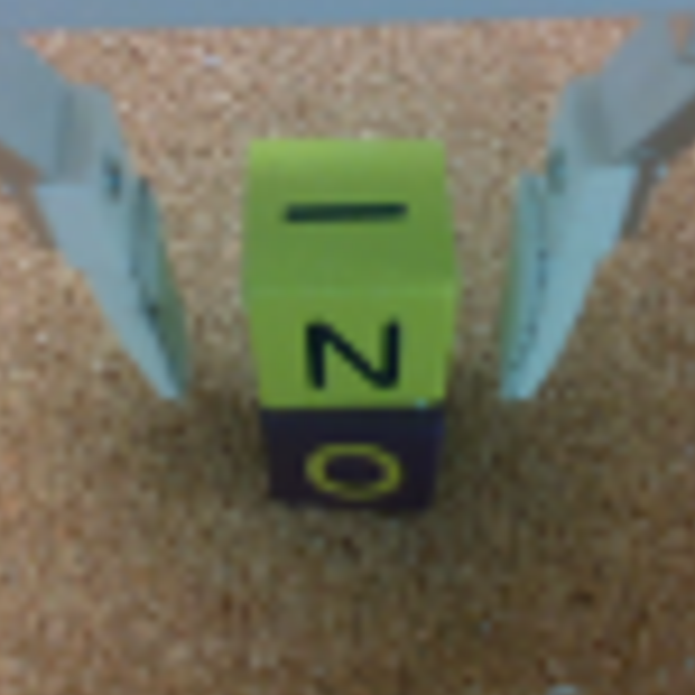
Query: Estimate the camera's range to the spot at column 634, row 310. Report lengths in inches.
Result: The distance between the lens and the spot at column 634, row 310 is 9.1in.
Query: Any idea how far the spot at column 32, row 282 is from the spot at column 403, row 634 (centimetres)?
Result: The vector from the spot at column 32, row 282 to the spot at column 403, row 634 has a length of 12.1cm.
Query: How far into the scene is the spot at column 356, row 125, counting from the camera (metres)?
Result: The depth of the spot at column 356, row 125 is 0.265m.
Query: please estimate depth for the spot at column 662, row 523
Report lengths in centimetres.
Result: Measured from the camera, the spot at column 662, row 523 is 20.4cm away.
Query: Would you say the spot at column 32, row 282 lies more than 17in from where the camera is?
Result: No
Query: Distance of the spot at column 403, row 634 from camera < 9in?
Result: Yes
